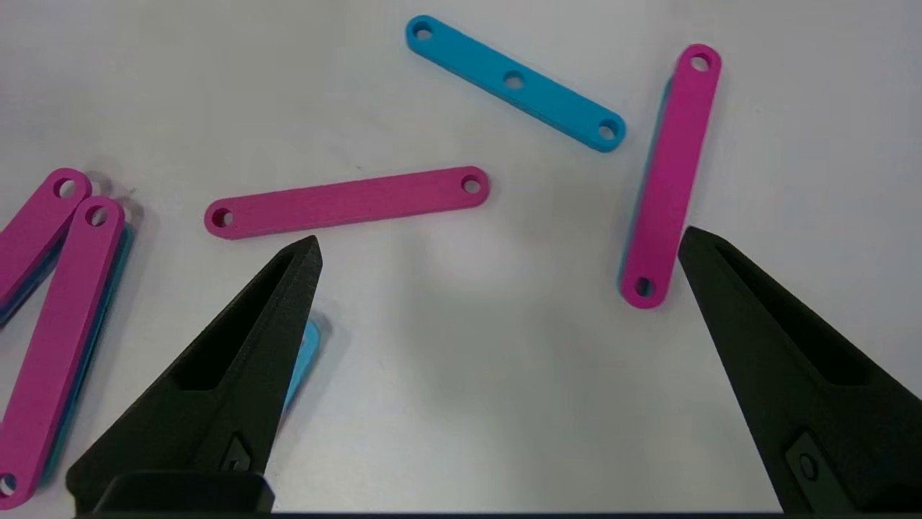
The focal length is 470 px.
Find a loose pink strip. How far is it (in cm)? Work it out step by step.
Pixel: (346, 202)
Edges: (344, 182), (349, 224)
Span in pixels = √((349 - 344)² + (224 - 182)²) = 42 px
True span ≈ 1.9 cm
Distance from the camera = focal length · true span / span in pixels = 470 · 1.9 / 42 = 21.3 cm
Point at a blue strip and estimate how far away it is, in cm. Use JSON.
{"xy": [516, 81], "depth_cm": 22.6}
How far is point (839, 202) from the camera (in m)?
0.223
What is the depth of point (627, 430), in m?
0.203
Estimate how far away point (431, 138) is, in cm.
22.3
